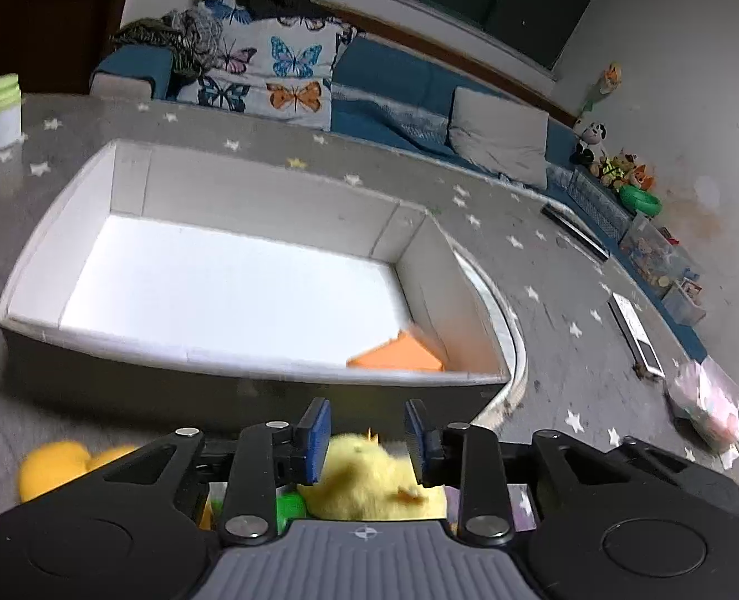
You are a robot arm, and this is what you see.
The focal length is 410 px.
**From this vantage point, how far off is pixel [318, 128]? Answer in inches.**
58.5 in

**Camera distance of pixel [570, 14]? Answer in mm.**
2299 mm

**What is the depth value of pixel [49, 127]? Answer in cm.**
35.9 cm

